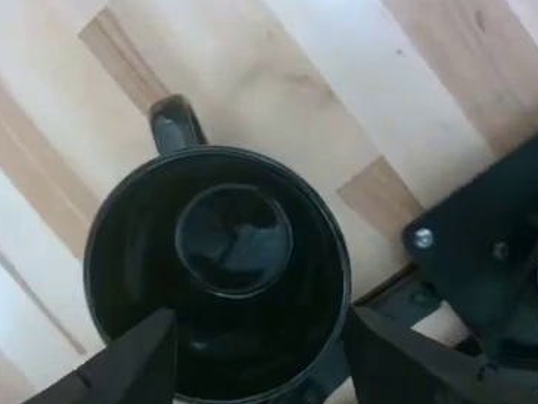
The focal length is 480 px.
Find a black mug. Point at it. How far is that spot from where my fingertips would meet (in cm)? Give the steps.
Where the fingertips would meet: at (261, 323), depth ≈ 10.9 cm
Black mug: at (215, 245), depth ≈ 25.9 cm
Ahead = object depth - fingertip depth = 25.9 - 10.9 = 15.0 cm
Right of the fingertips ≈ -1.0 cm
Down from the fingertips ≈ -1.7 cm
Straight-line distance = sqrt(ahead^2 + right^2 + down^2) = sqrt(15.0^2 + (-1.0)^2 + (-1.7)^2) = 15.1 cm
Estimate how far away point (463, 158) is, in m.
0.242
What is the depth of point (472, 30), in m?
0.228
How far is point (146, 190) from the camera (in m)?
0.204
